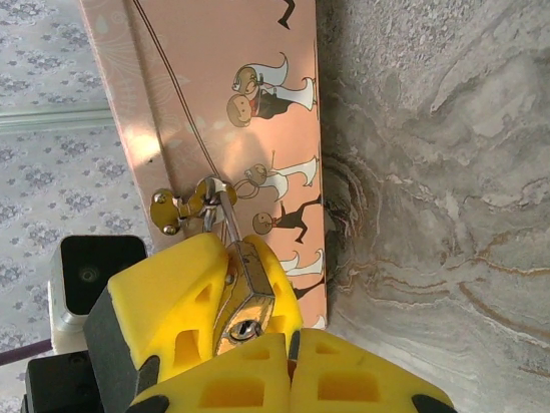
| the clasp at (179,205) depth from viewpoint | 16.3 cm |
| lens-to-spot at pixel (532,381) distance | 10.9 cm |
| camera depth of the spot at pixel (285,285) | 13.0 cm |
